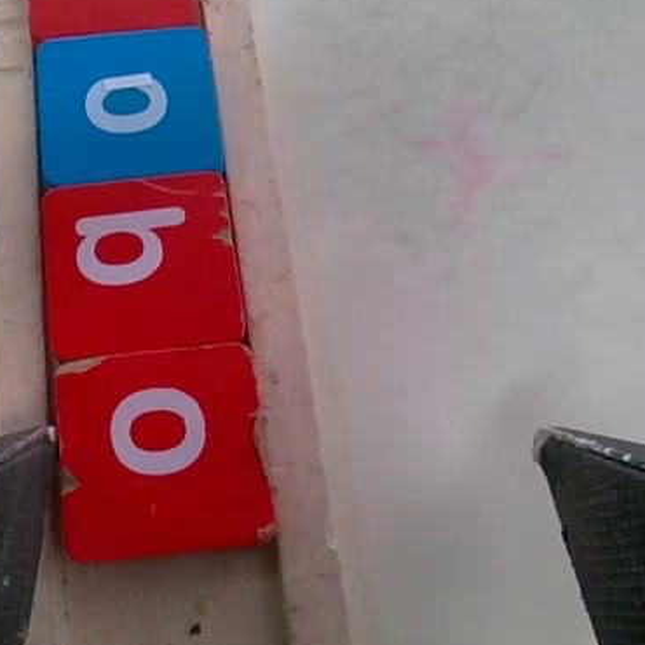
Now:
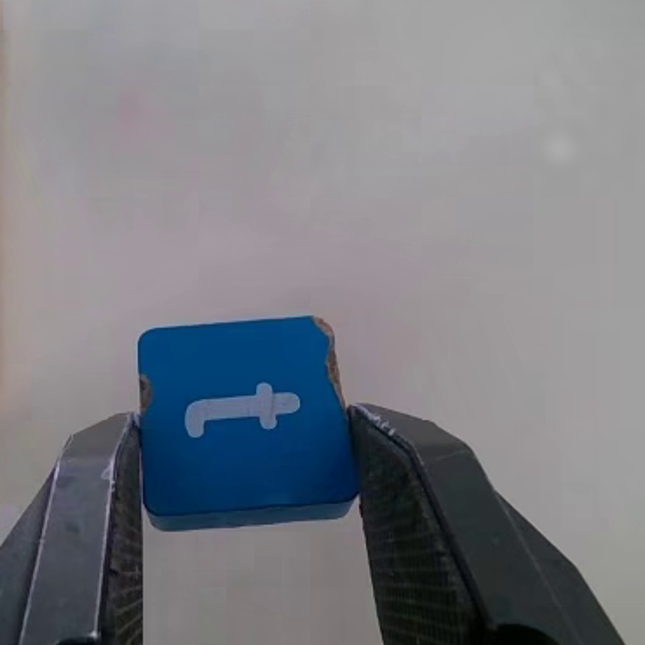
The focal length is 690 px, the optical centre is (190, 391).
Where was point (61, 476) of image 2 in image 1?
on the gripper
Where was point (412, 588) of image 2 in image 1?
on the gripper
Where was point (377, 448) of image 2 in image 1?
on the gripper
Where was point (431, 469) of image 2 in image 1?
on the gripper
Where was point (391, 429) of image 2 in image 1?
on the gripper
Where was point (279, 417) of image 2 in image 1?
out of view
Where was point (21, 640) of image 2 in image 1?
on the gripper
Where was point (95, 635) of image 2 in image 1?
on the gripper
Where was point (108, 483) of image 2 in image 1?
on the gripper
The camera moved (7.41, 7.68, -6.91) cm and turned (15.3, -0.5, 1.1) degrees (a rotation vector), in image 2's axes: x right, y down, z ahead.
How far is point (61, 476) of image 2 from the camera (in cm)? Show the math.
Match in image 1: it moves with the camera, so can't triangulate
Estimated depth ≈ 7.7 cm
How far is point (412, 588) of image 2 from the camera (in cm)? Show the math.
Match in image 1: it moves with the camera, so can't triangulate
Estimated depth ≈ 7.2 cm
